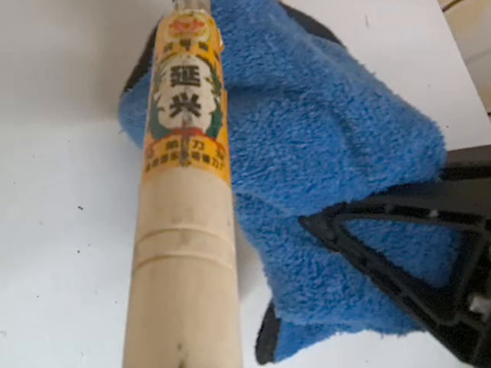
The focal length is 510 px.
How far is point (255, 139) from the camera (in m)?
0.19
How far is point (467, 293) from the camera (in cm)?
18.7
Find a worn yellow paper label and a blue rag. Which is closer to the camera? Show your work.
Worn yellow paper label: at (186, 136), depth ≈ 13.3 cm
Blue rag: at (328, 139), depth ≈ 18.4 cm
Depths: 13.3 < 18.4
Closer: worn yellow paper label
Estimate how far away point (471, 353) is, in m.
0.18
